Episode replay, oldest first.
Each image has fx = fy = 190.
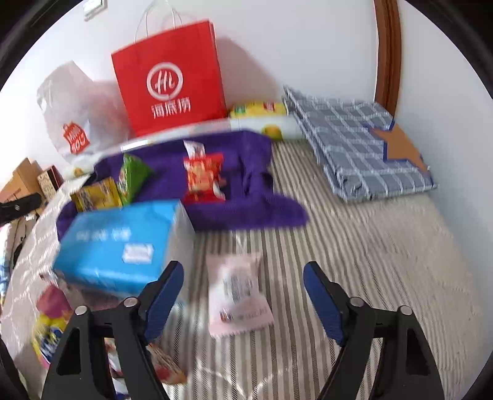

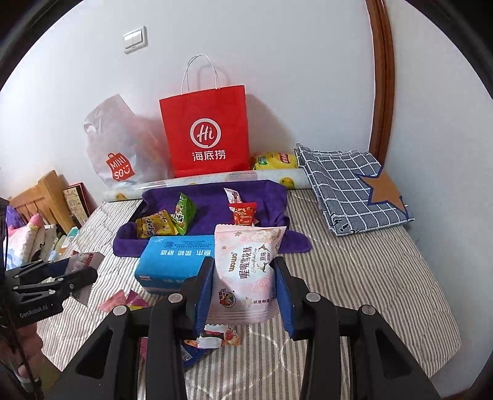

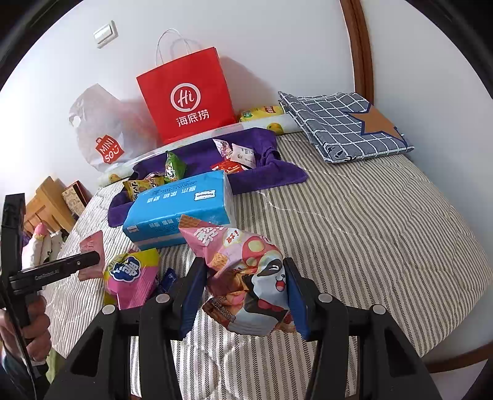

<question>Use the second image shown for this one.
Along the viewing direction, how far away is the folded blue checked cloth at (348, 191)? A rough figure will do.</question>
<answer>about 0.42 m</answer>
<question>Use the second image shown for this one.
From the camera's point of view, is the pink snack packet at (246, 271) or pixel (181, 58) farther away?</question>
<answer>pixel (181, 58)</answer>
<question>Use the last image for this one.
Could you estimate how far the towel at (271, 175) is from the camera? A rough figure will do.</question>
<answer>about 0.30 m</answer>
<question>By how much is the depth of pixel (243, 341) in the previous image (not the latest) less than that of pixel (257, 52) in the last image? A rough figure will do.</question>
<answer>0.21 m</answer>
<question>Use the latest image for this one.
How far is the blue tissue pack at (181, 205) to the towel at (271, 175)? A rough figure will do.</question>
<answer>about 0.15 m</answer>
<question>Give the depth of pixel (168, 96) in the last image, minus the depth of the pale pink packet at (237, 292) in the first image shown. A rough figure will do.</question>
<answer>0.25 m</answer>
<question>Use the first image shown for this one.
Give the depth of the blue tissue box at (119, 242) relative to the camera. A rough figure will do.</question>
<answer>about 0.14 m</answer>
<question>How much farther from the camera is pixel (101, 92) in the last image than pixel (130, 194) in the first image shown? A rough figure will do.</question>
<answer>0.10 m</answer>
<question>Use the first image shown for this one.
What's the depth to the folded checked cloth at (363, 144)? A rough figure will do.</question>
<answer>about 0.28 m</answer>
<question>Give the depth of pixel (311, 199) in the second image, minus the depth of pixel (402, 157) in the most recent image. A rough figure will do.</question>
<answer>0.16 m</answer>
